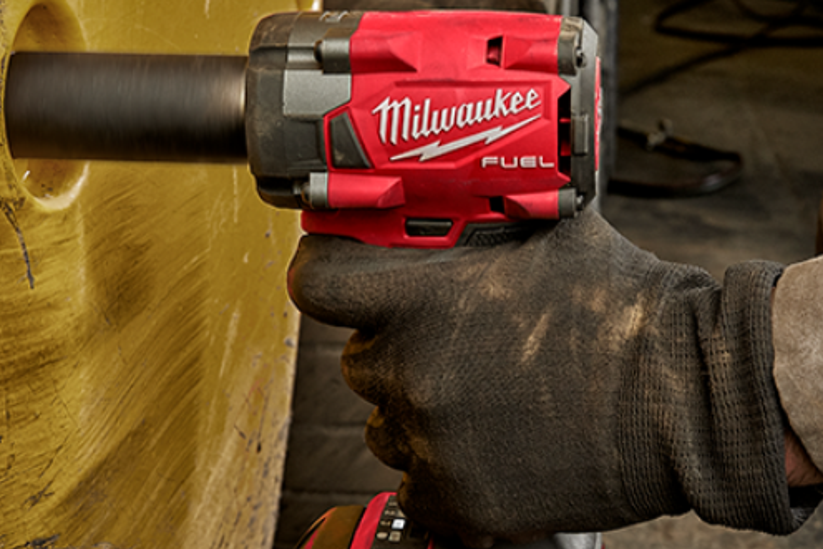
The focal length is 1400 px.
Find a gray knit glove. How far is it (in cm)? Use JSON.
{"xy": [558, 380], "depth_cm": 44.7}
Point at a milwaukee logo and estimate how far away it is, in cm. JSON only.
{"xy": [450, 121], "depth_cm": 42.3}
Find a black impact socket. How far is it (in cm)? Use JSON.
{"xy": [125, 106], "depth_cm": 43.1}
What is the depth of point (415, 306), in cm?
45.2
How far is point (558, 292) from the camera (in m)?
0.452
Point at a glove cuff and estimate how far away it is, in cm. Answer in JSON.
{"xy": [710, 405], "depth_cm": 44.1}
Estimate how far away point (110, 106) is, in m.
0.431
